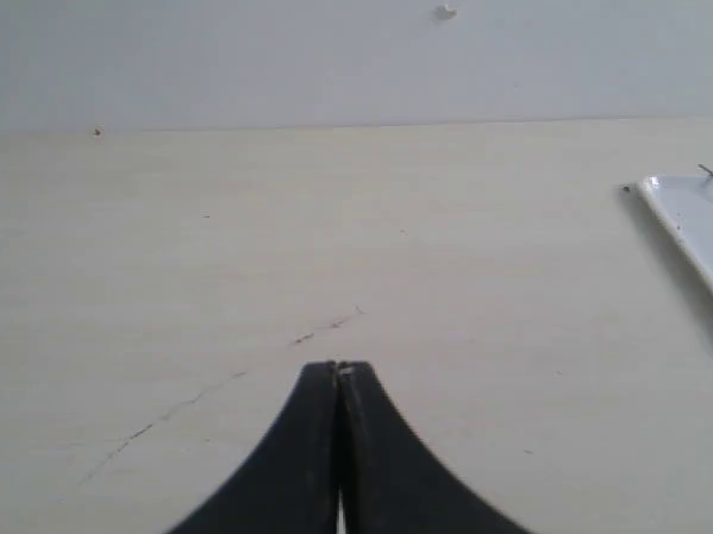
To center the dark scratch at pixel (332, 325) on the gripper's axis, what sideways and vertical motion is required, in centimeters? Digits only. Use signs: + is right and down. [-0.1, 11.5]
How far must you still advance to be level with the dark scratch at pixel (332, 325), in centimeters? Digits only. 25.2
